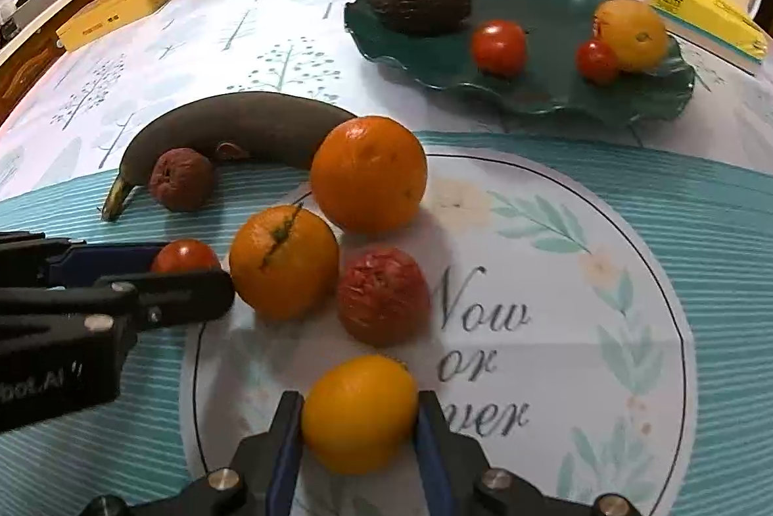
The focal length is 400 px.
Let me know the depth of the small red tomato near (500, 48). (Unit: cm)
The depth is 17.6 cm.

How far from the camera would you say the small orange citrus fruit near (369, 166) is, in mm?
Looks like 127 mm.

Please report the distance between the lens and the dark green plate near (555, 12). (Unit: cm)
It's 23.0 cm away.

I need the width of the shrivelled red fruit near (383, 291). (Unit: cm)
I'd say 2.9 cm.

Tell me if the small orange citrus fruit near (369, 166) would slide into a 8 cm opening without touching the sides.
yes

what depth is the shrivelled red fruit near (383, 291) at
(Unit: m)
Close to 0.121 m.

